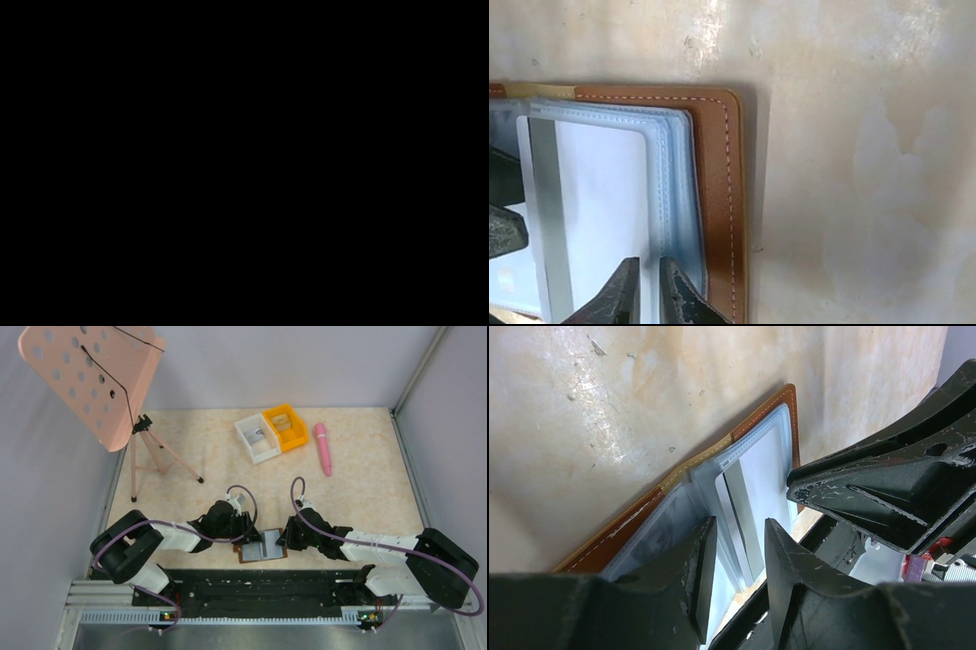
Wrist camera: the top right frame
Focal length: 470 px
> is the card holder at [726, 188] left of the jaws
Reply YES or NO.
NO
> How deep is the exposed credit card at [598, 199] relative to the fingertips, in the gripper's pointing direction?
approximately 0.020 metres
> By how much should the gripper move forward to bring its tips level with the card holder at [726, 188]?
approximately 0.007 metres
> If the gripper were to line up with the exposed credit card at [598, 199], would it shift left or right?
left
